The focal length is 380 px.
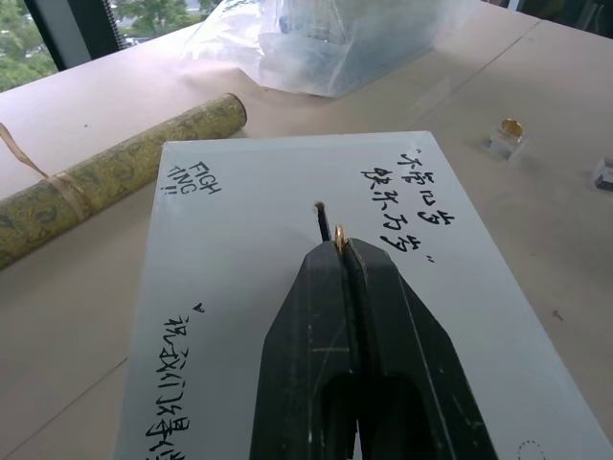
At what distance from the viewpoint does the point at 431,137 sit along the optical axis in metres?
0.170

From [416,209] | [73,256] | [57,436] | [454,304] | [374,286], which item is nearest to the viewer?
[374,286]

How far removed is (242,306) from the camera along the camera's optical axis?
0.109 metres

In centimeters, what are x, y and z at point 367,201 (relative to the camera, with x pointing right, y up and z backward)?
(2.2, 1.0, -14.1)

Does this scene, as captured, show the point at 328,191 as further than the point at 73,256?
No

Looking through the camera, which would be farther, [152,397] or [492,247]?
[492,247]

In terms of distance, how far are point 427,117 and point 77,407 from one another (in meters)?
0.434

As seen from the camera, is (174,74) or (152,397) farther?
(174,74)

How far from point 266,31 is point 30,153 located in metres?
0.280

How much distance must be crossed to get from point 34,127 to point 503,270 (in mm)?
471

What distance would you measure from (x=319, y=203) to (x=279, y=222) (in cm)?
1.7

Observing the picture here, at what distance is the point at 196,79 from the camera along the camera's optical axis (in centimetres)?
48.2

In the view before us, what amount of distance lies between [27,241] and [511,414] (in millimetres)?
329

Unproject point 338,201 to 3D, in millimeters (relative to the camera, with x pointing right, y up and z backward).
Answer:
(11, 10, -140)

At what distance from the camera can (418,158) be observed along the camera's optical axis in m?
0.160

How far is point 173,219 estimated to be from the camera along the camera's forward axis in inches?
5.26

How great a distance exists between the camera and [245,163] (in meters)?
0.153

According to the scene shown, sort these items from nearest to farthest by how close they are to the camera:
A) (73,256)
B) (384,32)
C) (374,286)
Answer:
(374,286), (73,256), (384,32)

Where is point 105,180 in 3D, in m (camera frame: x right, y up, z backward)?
(-0.173, 0.042, -0.321)

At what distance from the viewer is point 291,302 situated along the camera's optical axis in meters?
0.070

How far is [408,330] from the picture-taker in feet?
0.209

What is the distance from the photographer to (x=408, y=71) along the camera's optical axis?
523 millimetres

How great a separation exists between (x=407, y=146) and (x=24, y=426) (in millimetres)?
266
